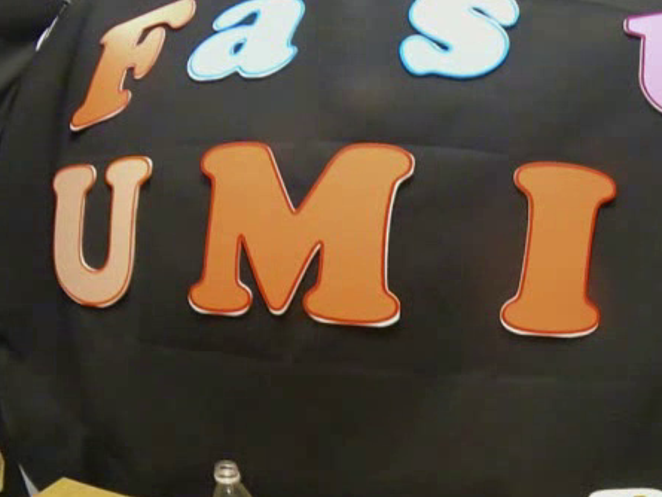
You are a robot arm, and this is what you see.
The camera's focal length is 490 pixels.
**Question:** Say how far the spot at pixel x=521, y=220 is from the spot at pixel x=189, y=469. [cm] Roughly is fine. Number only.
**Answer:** 76

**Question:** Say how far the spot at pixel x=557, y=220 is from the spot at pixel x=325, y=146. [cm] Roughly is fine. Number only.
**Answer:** 39

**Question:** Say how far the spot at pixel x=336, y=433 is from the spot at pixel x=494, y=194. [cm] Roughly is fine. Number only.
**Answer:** 49

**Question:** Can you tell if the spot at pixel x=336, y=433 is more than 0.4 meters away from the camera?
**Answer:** Yes.

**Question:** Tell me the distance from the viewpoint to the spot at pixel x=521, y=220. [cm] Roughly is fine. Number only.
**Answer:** 67

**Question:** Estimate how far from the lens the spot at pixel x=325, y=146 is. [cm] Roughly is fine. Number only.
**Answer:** 76

